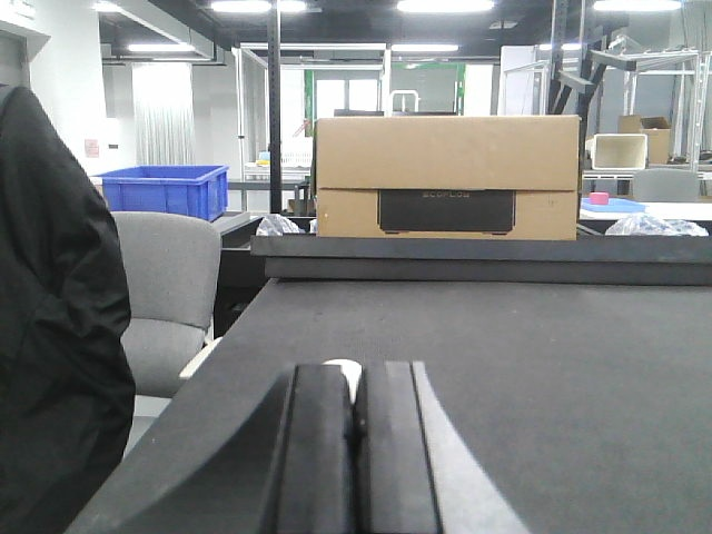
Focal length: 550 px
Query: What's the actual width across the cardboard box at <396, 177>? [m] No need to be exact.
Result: Approximately 0.2 metres.
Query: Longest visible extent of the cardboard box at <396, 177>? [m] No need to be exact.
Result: Approximately 0.5 metres.
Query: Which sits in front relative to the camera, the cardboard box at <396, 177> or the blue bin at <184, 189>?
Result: The cardboard box.
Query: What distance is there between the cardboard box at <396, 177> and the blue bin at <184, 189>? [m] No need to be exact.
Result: Approximately 0.8 metres.
